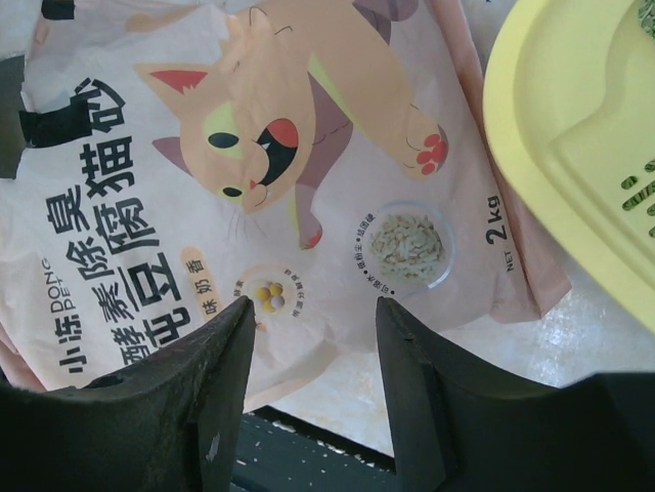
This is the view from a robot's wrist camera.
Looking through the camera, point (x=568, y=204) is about 16 centimetres away.
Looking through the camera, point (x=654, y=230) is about 15 centimetres away.
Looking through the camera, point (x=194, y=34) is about 19 centimetres away.
